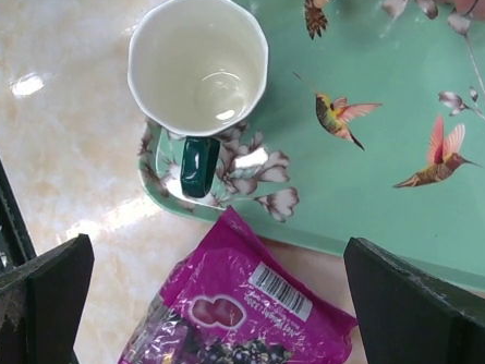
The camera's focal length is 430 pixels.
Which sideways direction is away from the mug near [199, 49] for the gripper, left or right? Right
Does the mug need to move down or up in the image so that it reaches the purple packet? Down
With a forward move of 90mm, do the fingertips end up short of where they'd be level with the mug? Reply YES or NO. YES
